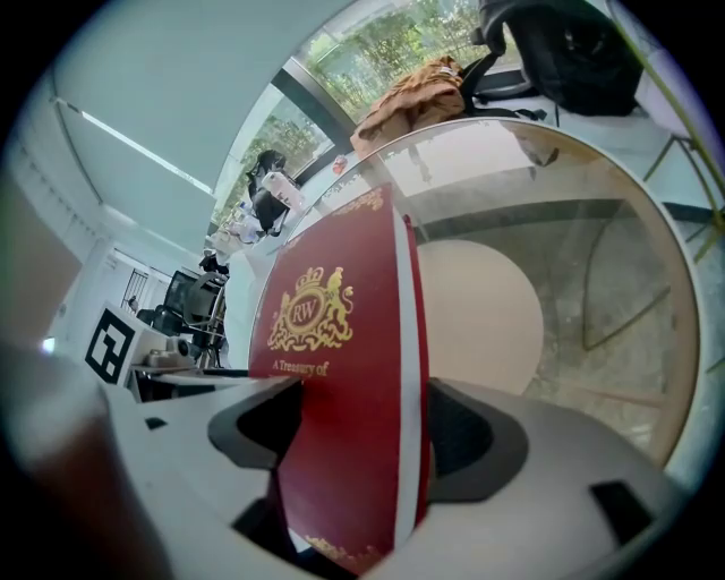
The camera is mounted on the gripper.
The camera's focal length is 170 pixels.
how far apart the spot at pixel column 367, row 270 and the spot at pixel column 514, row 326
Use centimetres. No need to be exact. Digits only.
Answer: 34
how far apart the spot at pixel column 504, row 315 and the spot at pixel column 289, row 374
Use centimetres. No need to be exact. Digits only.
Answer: 37
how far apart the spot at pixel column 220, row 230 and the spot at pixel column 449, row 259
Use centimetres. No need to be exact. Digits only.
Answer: 134
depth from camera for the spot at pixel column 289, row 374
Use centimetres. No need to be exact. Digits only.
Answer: 10
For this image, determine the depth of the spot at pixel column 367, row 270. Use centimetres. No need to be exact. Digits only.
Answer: 10
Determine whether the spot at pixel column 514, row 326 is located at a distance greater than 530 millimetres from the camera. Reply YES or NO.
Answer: NO
